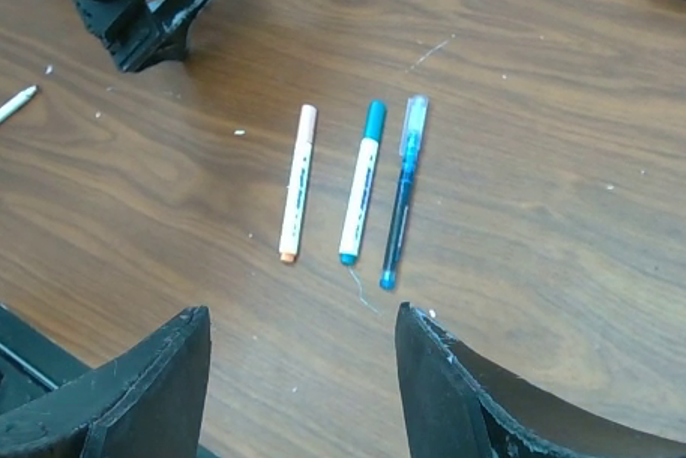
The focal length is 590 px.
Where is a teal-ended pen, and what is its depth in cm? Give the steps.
Pixel: (359, 198)
Opposite edges: (346, 263), (378, 101)
Size in pixels = sqrt((378 - 346)^2 + (263 - 101)^2) = 165 px
True size: about 12.2 cm
Depth = focal length * true size / size in pixels = 590 * 12.2 / 165 = 43.6 cm
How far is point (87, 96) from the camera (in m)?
0.549
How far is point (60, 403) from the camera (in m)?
0.084
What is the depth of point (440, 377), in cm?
9.9
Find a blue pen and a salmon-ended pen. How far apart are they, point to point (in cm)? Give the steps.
Blue pen: pixel (416, 116), depth: about 42.6 cm
Salmon-ended pen: pixel (288, 244), depth: about 43.6 cm
Gap in the image plane: about 13.0 cm
Depth gap = 43.6 - 42.6 = 1.0 cm
Straight-line distance = sqrt(gap in the image plane^2 + depth gap^2) = sqrt(13.0^2 + 1.0^2) = 13.0 cm
